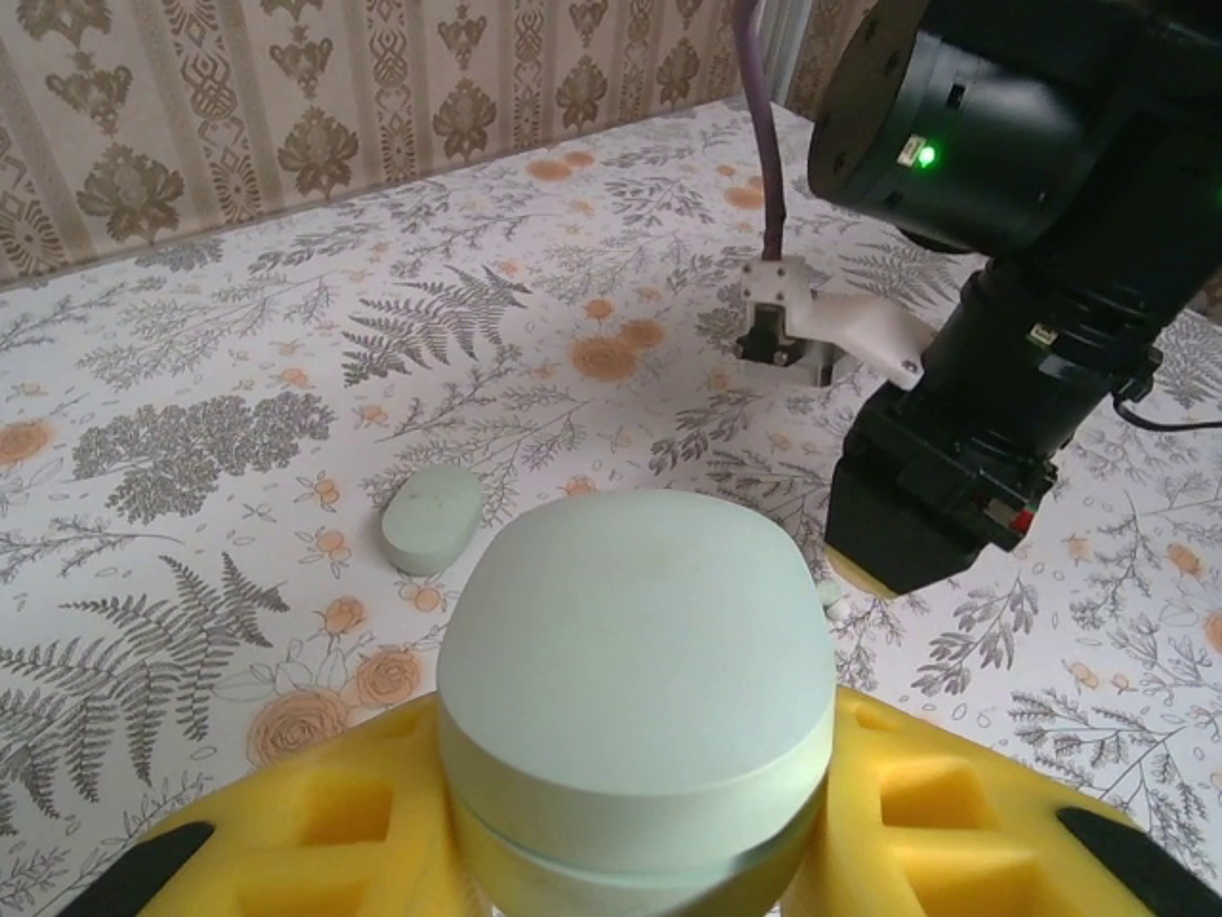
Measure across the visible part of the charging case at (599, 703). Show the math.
Real size ≈ 3.5 cm
Opposite edges: (440, 703), (833, 703)
Size in pixels = 833 − 440 = 393 px
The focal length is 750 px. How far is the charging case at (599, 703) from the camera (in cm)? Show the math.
Distance from the camera = focal length × real size / size in pixels = 750 × 3.5 / 393 = 6.7 cm
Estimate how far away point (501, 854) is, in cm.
6.3
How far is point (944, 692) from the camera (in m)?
0.36
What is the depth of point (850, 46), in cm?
21.9
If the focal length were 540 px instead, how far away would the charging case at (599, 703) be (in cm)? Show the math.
Distance from the camera = focal length × real size / size in pixels = 540 × 3.5 / 393 = 4.8 cm
